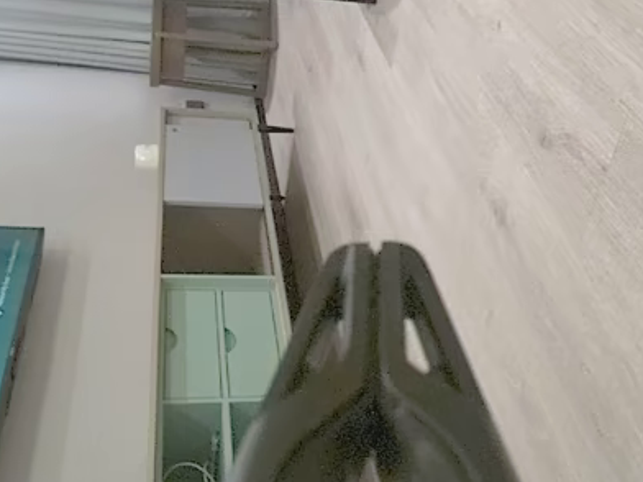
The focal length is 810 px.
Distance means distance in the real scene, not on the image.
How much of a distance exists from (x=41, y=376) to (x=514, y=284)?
194.2 cm

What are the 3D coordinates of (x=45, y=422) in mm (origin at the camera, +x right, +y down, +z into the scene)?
(-814, 527, 2545)

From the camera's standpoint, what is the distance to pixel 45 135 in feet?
12.299

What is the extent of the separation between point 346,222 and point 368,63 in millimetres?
428

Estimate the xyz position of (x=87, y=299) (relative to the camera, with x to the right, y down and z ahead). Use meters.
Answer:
(-0.820, 0.196, 2.968)

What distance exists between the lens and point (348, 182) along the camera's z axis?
215.2 centimetres

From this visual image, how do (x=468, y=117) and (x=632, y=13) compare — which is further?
(x=468, y=117)

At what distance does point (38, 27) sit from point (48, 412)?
2.364 metres

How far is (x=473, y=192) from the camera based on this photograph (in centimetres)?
128.4

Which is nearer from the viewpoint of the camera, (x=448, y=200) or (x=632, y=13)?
(x=632, y=13)

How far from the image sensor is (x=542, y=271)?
1.050m

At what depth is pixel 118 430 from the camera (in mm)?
2540

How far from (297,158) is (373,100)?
1.022 meters

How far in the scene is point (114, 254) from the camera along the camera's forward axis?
316.3 centimetres

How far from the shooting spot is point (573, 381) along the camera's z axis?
0.976 m

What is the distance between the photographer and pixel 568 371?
3.254ft

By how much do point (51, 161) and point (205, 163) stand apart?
3.927 ft

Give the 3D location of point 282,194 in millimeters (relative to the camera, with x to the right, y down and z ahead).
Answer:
(-149, -189, 3229)

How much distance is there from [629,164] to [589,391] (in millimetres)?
273

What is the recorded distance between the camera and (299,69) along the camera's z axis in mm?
2934
